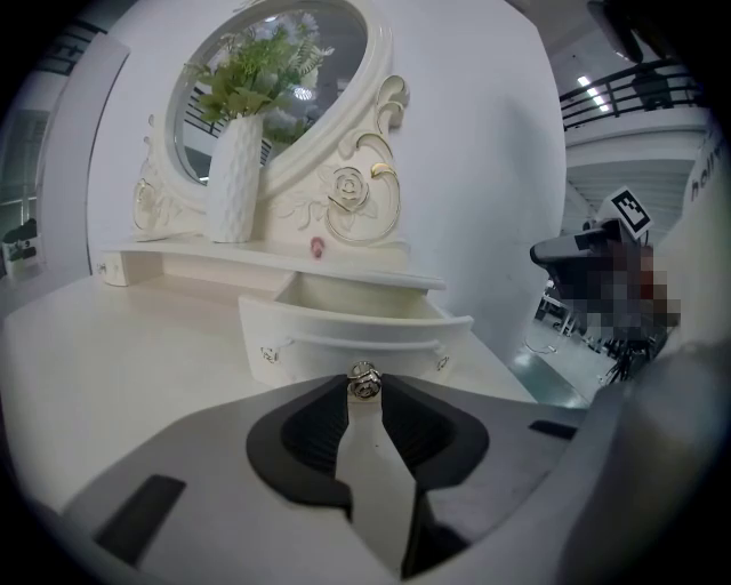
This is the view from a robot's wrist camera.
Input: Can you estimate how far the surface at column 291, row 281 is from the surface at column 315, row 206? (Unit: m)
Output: about 0.166 metres
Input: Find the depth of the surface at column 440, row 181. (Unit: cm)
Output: about 28.6 centimetres
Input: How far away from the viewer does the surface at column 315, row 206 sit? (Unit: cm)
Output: about 25.8 centimetres
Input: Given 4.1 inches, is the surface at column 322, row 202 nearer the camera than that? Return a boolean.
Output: false
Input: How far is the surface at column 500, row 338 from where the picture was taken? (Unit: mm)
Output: about 397 millimetres
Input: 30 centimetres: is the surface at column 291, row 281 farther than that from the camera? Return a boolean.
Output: false
